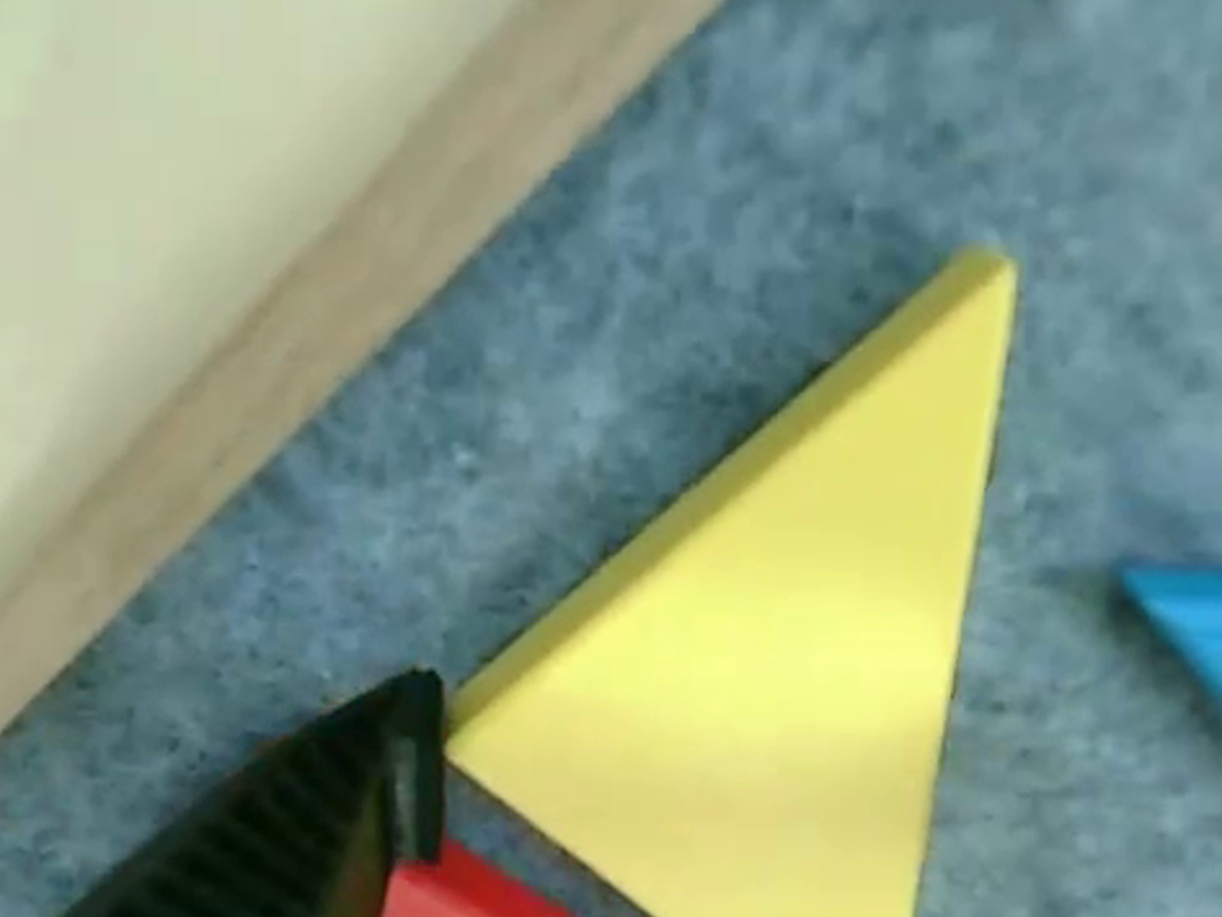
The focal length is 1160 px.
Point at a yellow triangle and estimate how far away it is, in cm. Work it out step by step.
Location: (722, 719)
Opposite edges: (561, 604), (954, 668)
Span in the image = sqrt((954 - 561)^2 + (668 - 604)^2) = 398 px
True span: about 3.7 cm
Distance = focal length * true span / span in the image = 1160 * 3.7 / 398 = 10.8 cm
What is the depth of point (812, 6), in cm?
9.3
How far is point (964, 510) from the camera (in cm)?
10.1
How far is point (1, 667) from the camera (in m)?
0.116
